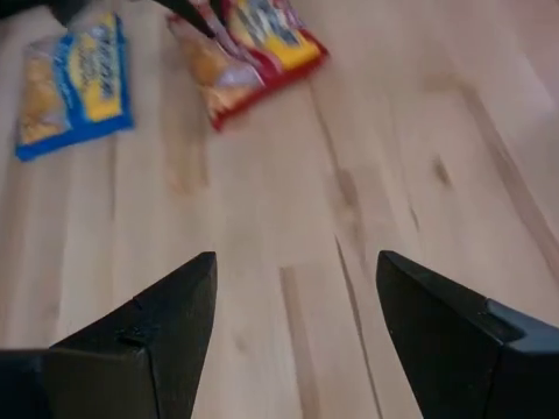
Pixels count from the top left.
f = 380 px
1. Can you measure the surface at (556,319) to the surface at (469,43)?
approx. 22 centimetres
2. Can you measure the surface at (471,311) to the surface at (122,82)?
approx. 37 centimetres
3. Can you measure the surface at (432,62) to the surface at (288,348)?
approx. 25 centimetres
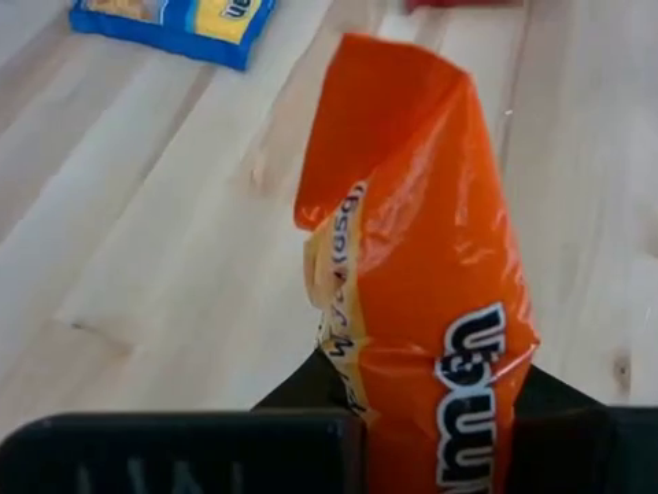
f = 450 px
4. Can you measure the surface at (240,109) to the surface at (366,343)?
approx. 24 centimetres
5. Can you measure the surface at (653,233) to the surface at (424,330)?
approx. 24 centimetres
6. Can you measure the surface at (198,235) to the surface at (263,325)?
approx. 6 centimetres
